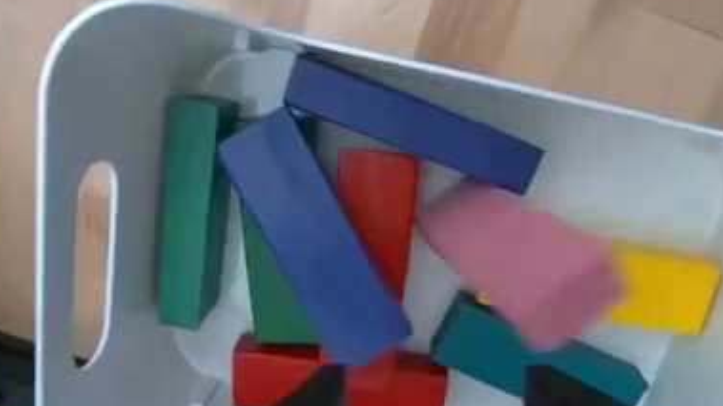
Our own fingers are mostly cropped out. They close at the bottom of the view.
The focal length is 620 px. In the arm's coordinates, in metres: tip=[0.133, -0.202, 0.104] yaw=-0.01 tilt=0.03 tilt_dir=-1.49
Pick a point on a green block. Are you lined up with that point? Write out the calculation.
Green block: pixel (201, 117)
Going straight down, the gripper lands at: (406, 242)
Gap right in the image ≈ -0.060 m
Gap up in the image ≈ 0.038 m
Image right, in the arm's axes = (cos(yaw), sin(yaw)) = (cos(-0.01), sin(-0.01)) = (1.000, -0.010)
Image up, in the arm's axes = (-sin(yaw), cos(yaw)) = (0.010, 1.000)
Move = gap right · image right + gap up · image up = -0.060 · (1.000, -0.010) + 0.038 · (0.010, 1.000) = (-0.060, 0.039) m
Target = tip + move = (0.133, -0.202) + (-0.060, 0.039) = (0.073, -0.163) m
Distance to move = √((-0.060)² + 0.039²) = 0.072 m
Lined up (within 0.02 m)? 0.072 ≥ 0.02, so no
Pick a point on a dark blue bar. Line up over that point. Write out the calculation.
Dark blue bar: pixel (353, 309)
Going straight down, the gripper lands at: (406, 242)
Gap right in the image ≈ -0.017 m
Gap up in the image ≈ -0.016 m
Image right, in the arm's axes = (cos(yaw), sin(yaw)) = (cos(-0.01), sin(-0.01)) = (1.000, -0.010)
Image up, in the arm's axes = (-sin(yaw), cos(yaw)) = (0.010, 1.000)
Move = gap right · image right + gap up · image up = -0.017 · (1.000, -0.010) + (-0.016) · (0.010, 1.000) = (-0.017, -0.016) m
Target = tip + move = (0.133, -0.202) + (-0.017, -0.016) = (0.116, -0.218) m
Distance to move = √((-0.017)² + (-0.016)²) = 0.023 m
Lined up already (within 0.02 m)? 0.023 ≥ 0.02, so no
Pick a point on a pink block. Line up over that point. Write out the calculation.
Pink block: pixel (510, 241)
Going straight down, the gripper lands at: (406, 242)
Gap right in the image ≈ 0.027 m
Gap up in the image ≈ 0.007 m
Image right, in the arm's axes = (cos(yaw), sin(yaw)) = (cos(-0.01), sin(-0.01)) = (1.000, -0.010)
Image up, in the arm's axes = (-sin(yaw), cos(yaw)) = (0.010, 1.000)
Move = gap right · image right + gap up · image up = 0.027 · (1.000, -0.010) + 0.007 · (0.010, 1.000) = (0.027, 0.007) m
Target = tip + move = (0.133, -0.202) + (0.027, 0.007) = (0.160, -0.195) m
Distance to move = √(0.027² + 0.007²) = 0.028 m
Lined up already (within 0.02 m)? 0.028 ≥ 0.02, so no
